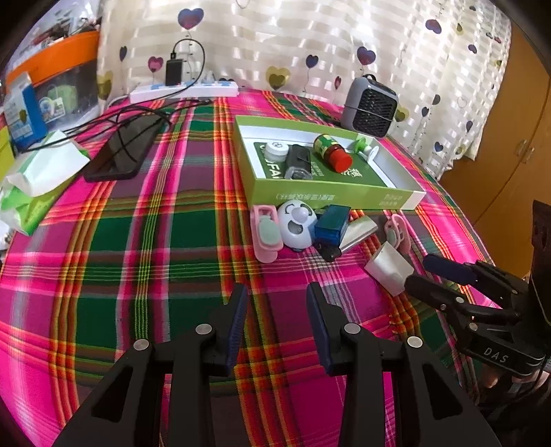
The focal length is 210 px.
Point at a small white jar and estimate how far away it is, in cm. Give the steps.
Position in the image: (277, 150)
Endpoints: (264, 152), (288, 152)
Apparent size = 288 - 264 = 24 px
Real size ≈ 2.8 cm
Distance = focal length · real size / apparent size = 210 · 2.8 / 24 = 24.5 cm
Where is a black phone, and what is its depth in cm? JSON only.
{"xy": [124, 151], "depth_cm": 19.5}
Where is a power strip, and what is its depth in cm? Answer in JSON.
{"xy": [183, 91], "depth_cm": 35.6}
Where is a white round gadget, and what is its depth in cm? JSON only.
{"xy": [298, 224], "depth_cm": 16.5}
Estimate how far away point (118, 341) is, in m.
0.094
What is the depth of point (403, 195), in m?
0.223
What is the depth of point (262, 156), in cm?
24.7
